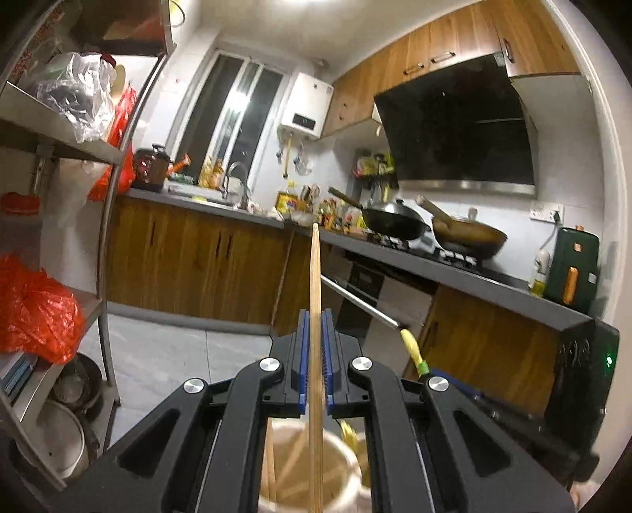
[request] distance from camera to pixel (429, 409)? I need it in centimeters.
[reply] roughly 5.7 cm
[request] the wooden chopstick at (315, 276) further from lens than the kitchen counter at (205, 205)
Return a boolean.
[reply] false
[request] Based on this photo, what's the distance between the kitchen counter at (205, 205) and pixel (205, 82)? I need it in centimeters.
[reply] roughly 135.5 cm
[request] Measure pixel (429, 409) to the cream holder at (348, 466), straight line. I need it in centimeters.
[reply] roughly 11.4 cm
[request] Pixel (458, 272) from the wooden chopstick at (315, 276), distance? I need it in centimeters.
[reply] roughly 46.9 cm
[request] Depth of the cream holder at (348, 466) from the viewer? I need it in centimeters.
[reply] roughly 11.9 cm
